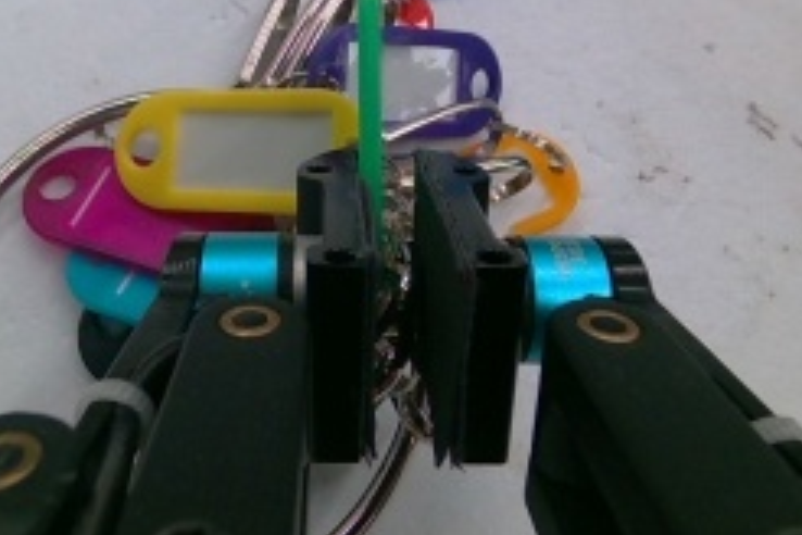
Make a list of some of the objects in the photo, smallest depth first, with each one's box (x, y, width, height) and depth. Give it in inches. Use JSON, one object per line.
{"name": "blue key tag", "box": [65, 251, 95, 75], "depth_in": 4.7}
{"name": "pink key tag", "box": [23, 147, 251, 124], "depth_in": 4.9}
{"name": "yellow key tag", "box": [114, 88, 245, 127], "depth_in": 4.9}
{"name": "purple key tag", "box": [306, 23, 196, 117], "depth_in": 5.5}
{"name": "orange key tag", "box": [492, 124, 88, 111], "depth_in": 5.7}

